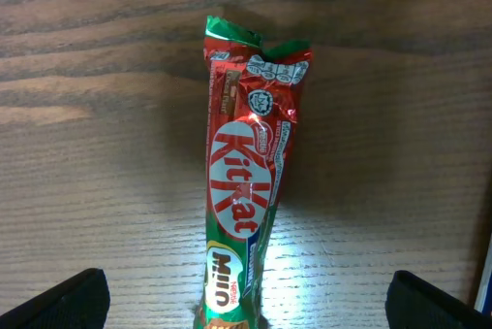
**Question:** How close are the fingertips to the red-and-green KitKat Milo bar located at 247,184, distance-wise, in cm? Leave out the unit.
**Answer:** 3.3

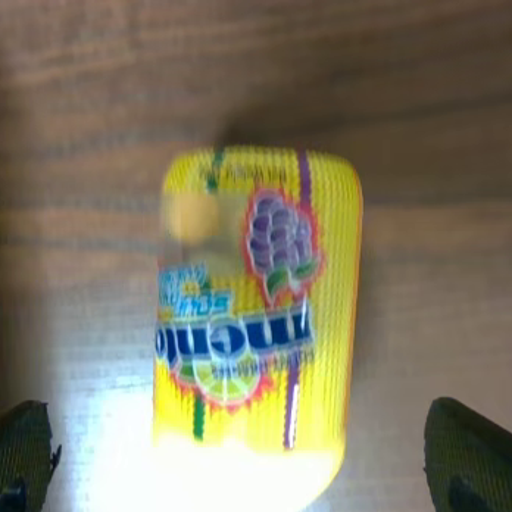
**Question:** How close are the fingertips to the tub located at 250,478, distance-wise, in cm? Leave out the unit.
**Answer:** 3.1

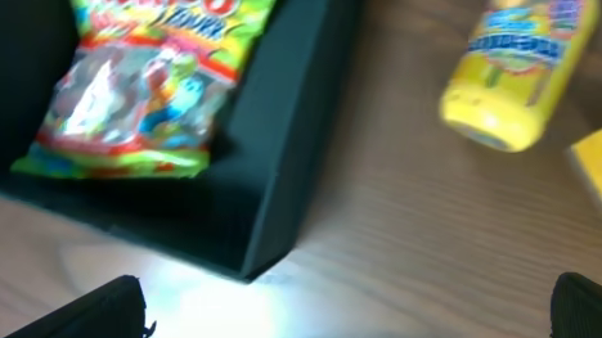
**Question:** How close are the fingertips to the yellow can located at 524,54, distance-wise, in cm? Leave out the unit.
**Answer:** 17.2

